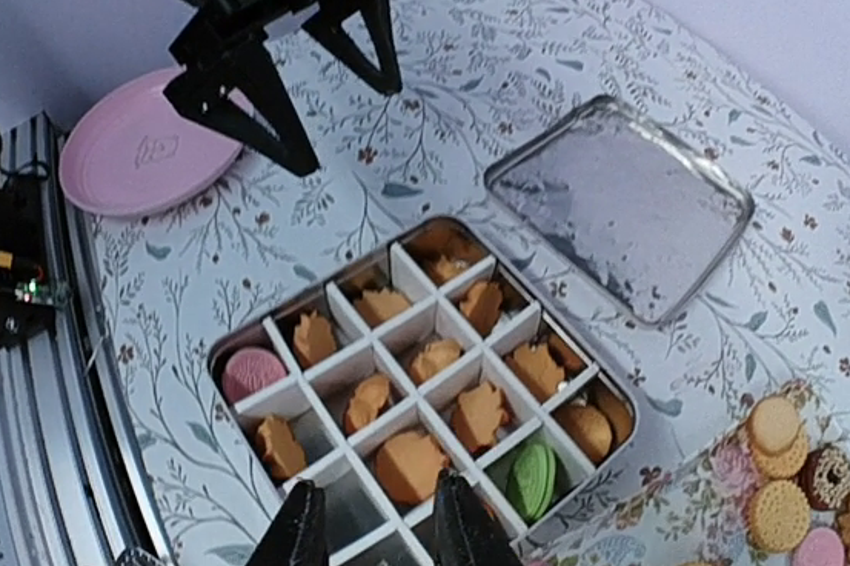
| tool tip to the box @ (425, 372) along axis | 0.161 meters |
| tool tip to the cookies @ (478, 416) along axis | 0.140 meters |
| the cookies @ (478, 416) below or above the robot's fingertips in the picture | Above |
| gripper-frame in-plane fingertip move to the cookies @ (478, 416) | Right: 0.058 meters, then down: 0.120 meters |
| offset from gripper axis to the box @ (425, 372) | Right: 0.029 meters, then down: 0.106 meters |
